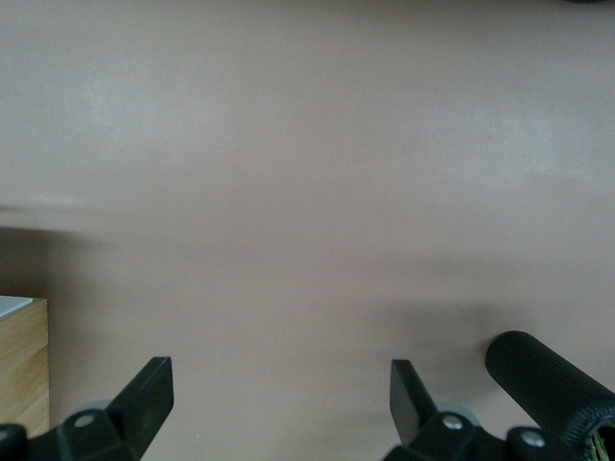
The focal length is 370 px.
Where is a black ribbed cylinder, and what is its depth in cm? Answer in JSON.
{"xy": [569, 403], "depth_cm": 44.4}
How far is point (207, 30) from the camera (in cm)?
51.0
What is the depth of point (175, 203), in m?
0.546
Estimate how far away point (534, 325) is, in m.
0.605
